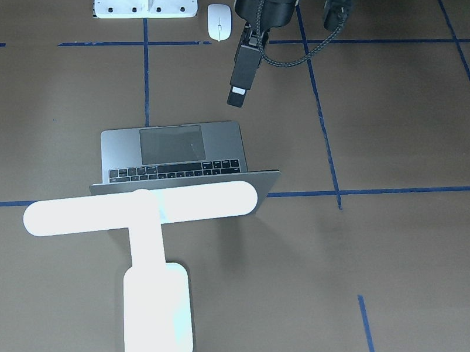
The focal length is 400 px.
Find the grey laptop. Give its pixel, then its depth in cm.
(136, 159), 86.0 cm
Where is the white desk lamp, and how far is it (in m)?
(158, 294), 0.435 m
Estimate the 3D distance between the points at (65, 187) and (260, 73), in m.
0.523
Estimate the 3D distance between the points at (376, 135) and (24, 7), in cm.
90.8
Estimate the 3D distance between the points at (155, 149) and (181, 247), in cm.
21.2
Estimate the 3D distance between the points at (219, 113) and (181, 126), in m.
0.095
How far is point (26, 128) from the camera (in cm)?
88.7
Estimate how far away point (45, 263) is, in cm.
77.6
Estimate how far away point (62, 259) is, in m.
0.778
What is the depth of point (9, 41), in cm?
97.8
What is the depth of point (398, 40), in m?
1.037
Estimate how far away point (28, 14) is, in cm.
101.9
